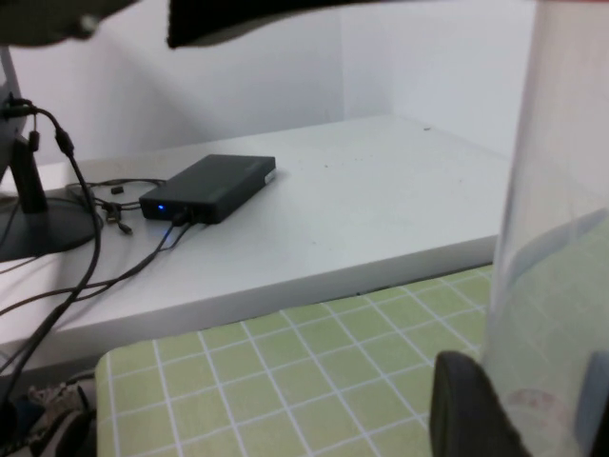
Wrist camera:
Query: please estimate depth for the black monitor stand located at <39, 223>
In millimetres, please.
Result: 691
